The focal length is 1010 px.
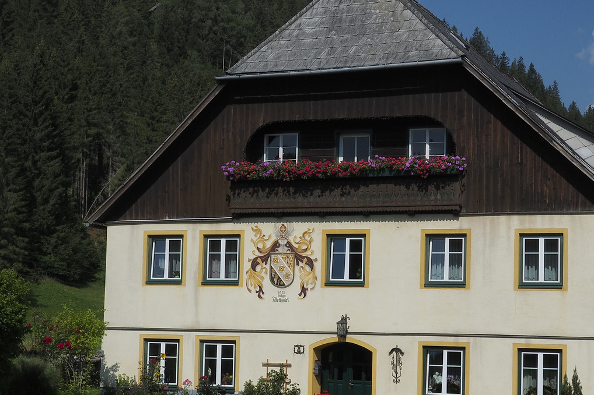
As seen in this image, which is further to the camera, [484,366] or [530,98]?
[530,98]

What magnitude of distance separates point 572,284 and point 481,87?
537 centimetres

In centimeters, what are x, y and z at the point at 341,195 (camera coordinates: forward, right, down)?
(2617, 116, -5)

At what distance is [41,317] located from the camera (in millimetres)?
30275

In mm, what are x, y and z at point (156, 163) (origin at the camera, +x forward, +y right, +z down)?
(28413, -3894, -944)

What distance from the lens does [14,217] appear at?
7014 centimetres

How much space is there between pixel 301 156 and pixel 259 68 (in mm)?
2680

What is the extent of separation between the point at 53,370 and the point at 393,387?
834 centimetres

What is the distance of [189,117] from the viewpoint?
90.6 ft

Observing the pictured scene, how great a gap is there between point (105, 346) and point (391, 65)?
445 inches

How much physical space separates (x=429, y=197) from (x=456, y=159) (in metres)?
1.19

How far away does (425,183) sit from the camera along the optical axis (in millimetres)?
25333

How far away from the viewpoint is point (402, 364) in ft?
82.7

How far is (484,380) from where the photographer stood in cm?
2437

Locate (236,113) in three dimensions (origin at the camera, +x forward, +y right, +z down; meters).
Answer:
(27.69, -1.65, -2.29)

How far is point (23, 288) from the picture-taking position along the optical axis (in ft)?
74.3

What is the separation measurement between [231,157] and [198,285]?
3.66 metres

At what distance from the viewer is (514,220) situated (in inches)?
964

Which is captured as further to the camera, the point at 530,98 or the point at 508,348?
the point at 530,98

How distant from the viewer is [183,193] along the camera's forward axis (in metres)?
28.1
